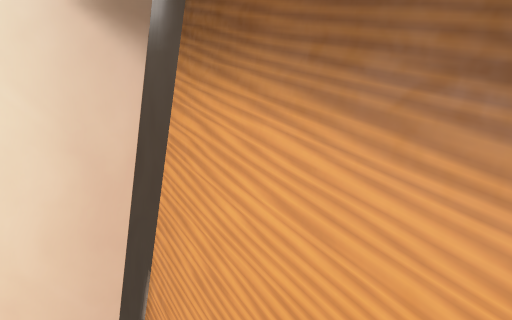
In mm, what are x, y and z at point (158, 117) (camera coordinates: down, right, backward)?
(-163, -374, -1364)

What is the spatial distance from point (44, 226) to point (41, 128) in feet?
0.764

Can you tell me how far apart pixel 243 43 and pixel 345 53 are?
222 millimetres

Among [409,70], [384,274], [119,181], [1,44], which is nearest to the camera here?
[409,70]

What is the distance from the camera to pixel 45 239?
0.828m

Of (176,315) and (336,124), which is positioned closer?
(336,124)

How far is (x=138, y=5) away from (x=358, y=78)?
0.580 metres

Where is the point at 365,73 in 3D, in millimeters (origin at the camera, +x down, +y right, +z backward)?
(-95, 120, -389)

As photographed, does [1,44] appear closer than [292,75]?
No

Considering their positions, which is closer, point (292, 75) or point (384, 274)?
point (384, 274)

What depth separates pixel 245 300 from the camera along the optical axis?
583 millimetres

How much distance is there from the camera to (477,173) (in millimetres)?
299

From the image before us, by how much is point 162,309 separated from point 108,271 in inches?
7.44

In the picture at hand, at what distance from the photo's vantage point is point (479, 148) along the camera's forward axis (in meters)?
0.297

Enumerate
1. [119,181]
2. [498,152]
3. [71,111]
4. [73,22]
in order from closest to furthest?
[498,152] < [73,22] < [71,111] < [119,181]

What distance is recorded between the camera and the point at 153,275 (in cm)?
93.2

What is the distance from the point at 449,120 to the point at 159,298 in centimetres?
81.2

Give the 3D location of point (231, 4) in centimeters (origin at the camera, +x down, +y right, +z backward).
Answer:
(-26.8, -4.2, -61.2)

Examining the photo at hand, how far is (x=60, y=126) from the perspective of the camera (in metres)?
0.766

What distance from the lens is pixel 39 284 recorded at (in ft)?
2.807

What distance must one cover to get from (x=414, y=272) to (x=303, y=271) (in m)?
0.160

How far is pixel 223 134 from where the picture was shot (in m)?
0.637

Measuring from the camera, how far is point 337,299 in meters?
0.424
